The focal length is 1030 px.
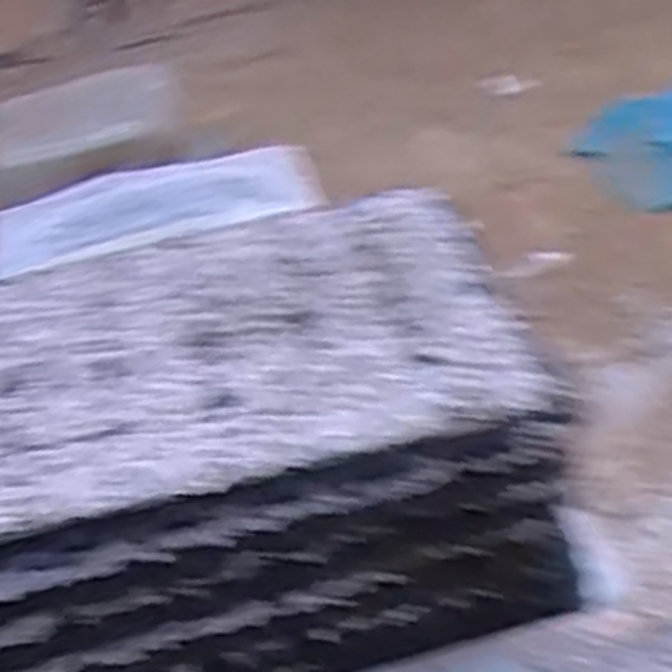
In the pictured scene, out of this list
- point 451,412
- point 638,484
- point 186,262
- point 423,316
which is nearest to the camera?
point 451,412

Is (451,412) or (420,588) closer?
(451,412)

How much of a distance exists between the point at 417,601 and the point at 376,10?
1.43 m

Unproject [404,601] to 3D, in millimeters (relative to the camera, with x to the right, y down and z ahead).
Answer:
(41, 165, 638)

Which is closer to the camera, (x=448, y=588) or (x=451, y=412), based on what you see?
(x=451, y=412)

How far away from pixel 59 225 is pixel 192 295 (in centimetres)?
67.6

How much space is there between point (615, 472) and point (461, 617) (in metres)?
0.41

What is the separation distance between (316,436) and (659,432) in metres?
0.62

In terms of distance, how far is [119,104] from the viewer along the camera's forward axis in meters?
1.45

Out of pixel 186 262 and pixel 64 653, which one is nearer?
pixel 64 653

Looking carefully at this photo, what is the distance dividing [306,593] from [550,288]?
2.321ft

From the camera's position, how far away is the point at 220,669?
633mm

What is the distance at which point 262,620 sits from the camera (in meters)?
0.61

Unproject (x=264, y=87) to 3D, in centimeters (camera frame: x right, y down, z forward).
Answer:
(-12.1, -41.2, 171.2)

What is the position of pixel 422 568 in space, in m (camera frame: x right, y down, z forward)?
(0.051, 0.141, 0.625)

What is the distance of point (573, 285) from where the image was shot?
1.24m

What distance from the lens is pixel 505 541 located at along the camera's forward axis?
0.63 meters

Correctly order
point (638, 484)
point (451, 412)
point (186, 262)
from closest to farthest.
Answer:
1. point (451, 412)
2. point (186, 262)
3. point (638, 484)

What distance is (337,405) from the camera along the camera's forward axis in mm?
557

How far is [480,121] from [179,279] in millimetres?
942

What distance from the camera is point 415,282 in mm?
639

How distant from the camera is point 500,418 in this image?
54.5 centimetres

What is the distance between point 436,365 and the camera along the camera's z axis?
1.894ft
